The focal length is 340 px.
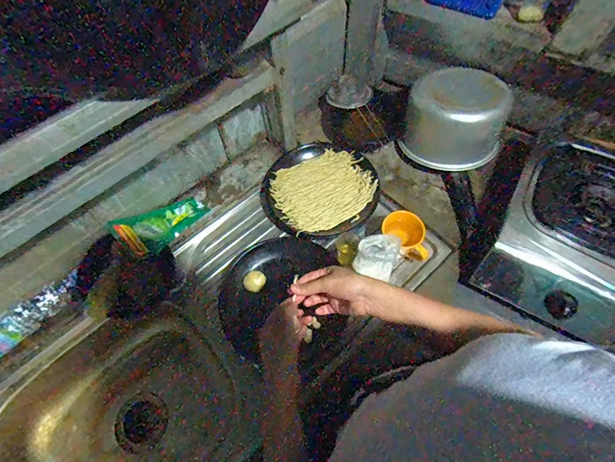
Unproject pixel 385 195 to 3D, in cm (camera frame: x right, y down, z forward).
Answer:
(18.1, -8.2, 78.4)

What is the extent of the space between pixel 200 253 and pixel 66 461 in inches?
18.58

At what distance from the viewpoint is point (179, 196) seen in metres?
0.771

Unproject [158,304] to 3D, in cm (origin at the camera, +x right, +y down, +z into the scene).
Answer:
(-30.1, 14.7, 68.2)

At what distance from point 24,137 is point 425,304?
737 mm

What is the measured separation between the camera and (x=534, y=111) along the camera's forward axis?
0.642 m

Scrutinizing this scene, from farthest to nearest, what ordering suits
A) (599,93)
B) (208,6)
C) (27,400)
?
1. (27,400)
2. (208,6)
3. (599,93)

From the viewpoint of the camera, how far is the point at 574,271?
22.29 inches

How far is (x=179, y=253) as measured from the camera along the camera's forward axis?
719 millimetres

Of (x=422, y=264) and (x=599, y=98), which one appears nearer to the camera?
(x=599, y=98)

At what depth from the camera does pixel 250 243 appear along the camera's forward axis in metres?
0.758

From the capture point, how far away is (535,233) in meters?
0.596

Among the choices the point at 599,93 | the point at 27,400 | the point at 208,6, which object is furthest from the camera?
the point at 27,400

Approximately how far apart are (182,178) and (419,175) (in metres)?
0.543

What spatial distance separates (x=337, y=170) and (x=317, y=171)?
4.8 cm

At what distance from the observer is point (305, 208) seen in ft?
2.498

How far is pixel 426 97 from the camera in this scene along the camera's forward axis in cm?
71.9

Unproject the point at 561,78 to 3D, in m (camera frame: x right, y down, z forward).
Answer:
(0.419, -0.251, 0.558)

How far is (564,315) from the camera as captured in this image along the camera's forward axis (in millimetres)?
593

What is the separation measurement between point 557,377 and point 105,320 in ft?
2.428

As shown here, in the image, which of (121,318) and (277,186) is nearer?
(121,318)

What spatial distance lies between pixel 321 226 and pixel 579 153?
509 mm

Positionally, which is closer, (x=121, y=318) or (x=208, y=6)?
(x=208, y=6)
